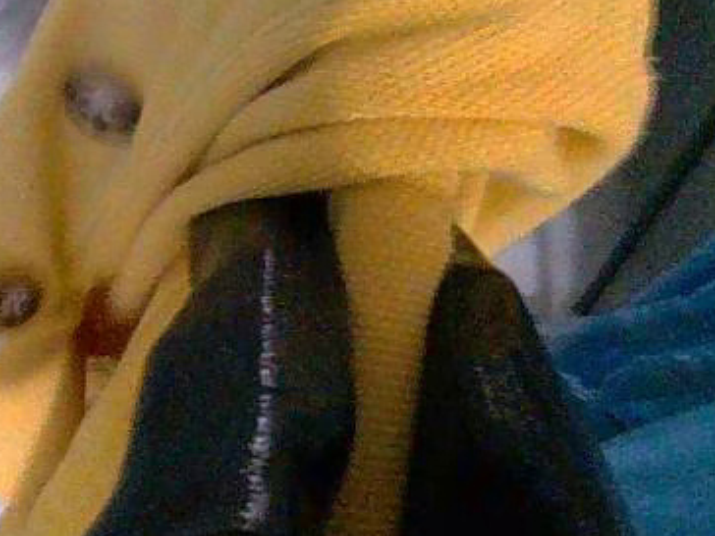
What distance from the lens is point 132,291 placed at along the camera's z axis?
4.03 inches

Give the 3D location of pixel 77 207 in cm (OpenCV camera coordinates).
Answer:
(-4.1, -0.9, 11.3)

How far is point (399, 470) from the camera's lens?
0.218ft

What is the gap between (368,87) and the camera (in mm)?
69

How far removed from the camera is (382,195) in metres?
0.072

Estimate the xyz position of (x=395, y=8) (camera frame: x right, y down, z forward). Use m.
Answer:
(0.003, -0.023, 0.070)

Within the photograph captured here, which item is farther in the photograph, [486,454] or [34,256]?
[34,256]

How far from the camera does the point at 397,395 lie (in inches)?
2.65

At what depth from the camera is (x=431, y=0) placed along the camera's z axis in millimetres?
70

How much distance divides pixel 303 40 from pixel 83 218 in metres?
0.057

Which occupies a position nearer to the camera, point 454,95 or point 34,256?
point 454,95

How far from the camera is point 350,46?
72 millimetres

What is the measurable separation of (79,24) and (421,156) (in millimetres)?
56

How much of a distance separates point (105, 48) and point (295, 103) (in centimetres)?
4.3

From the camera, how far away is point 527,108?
75 millimetres

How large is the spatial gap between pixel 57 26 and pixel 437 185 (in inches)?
2.37

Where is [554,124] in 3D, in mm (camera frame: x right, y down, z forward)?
(19, -14, 78)

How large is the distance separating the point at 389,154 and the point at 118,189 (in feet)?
0.152

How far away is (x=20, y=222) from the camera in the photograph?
0.371 feet

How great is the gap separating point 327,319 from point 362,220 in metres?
0.013
